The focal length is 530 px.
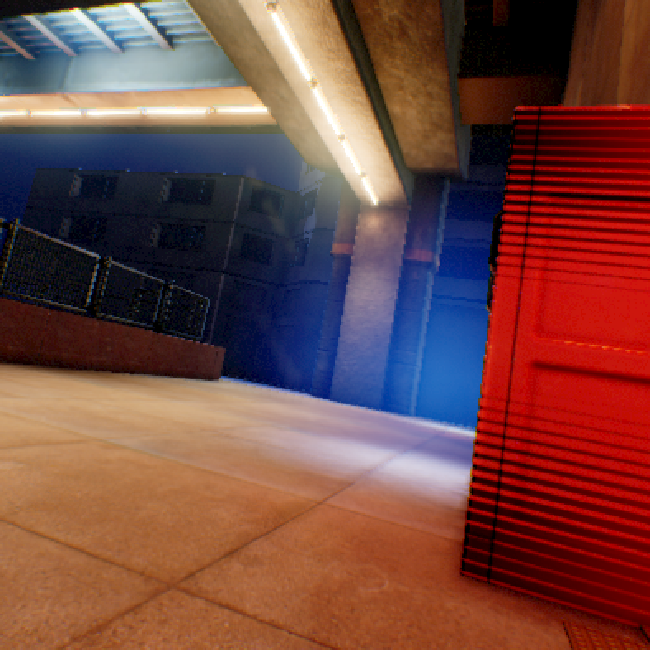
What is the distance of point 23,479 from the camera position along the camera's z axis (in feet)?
7.34

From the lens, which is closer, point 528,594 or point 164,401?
point 528,594

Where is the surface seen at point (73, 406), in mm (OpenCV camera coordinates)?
(-2251, 713, 4598)

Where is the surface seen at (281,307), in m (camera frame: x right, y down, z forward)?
(-2.70, -1.15, 31.35)

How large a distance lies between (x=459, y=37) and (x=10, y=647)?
41.6 ft

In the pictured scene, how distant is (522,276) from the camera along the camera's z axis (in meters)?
2.34

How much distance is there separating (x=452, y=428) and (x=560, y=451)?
11.9 metres

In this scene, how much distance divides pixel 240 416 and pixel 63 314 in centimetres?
422

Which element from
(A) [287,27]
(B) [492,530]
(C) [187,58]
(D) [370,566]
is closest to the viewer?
(D) [370,566]

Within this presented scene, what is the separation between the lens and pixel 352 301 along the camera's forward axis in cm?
1624

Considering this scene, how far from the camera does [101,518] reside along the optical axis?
1971mm

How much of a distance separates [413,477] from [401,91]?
901cm

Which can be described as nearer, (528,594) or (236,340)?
(528,594)

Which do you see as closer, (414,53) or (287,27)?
(287,27)

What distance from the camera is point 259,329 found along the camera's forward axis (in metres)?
31.5

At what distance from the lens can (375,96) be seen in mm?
10753

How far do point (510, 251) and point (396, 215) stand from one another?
14.3 metres

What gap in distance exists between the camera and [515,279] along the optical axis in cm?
235

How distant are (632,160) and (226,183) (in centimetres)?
3079

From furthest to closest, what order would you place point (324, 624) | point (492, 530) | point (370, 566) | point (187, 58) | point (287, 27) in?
point (187, 58)
point (287, 27)
point (492, 530)
point (370, 566)
point (324, 624)

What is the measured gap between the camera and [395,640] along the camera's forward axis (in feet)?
5.07

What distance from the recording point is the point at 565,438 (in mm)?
2222

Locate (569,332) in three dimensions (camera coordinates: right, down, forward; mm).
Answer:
(988, 17, 2264)
